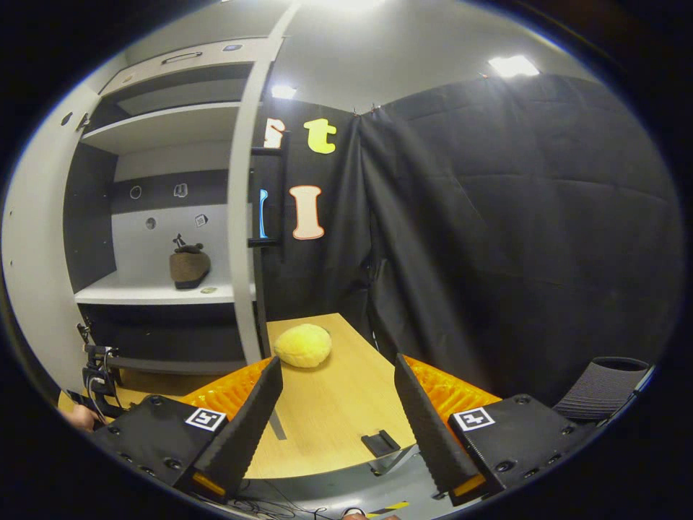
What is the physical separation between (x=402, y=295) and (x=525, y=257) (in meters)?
0.60

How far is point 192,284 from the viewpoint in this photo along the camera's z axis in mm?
418

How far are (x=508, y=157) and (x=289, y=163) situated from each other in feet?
3.19

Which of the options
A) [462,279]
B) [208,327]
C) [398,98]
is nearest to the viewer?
[208,327]

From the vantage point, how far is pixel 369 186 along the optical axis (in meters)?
1.17

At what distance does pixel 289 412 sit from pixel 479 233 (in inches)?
33.39

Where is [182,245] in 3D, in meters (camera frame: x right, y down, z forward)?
(-0.503, -0.053, 0.579)

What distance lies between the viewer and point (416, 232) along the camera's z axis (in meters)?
0.96

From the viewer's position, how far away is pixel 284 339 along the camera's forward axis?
0.65 meters

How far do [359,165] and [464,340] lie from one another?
113.4 cm

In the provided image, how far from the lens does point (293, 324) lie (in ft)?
3.04

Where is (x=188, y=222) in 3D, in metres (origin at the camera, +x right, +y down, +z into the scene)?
(-0.479, -0.134, 0.573)

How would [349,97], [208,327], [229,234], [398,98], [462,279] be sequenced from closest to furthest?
1. [229,234]
2. [208,327]
3. [462,279]
4. [398,98]
5. [349,97]

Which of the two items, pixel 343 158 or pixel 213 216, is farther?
pixel 343 158

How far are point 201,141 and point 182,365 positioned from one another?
699 millimetres

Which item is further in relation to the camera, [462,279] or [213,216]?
[462,279]

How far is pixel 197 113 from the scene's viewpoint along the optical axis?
12.38 inches

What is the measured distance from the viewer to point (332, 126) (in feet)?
3.86

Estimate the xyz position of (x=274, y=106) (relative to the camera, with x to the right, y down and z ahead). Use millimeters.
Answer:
(-377, -943, 939)

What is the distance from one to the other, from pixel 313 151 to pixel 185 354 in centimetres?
118.7

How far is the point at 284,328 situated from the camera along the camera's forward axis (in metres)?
0.89

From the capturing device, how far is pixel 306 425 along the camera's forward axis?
40.3 cm

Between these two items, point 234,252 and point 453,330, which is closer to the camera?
point 234,252
